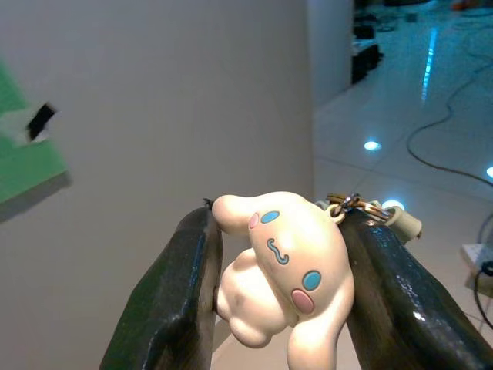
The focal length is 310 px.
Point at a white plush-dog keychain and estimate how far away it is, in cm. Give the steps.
Location: (277, 270)
Edges: (220, 284), (352, 279)
Apparent size = √((352 − 220)² + (284 − 279)²) = 132 px
Physical size ≈ 3.4 cm
Distance = focal length × physical size / apparent size = 310 × 3.4 / 132 = 8.0 cm
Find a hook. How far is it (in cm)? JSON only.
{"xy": [38, 124], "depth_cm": 41.1}
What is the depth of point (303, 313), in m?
0.07
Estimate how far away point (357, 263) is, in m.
0.07
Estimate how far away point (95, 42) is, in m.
0.44
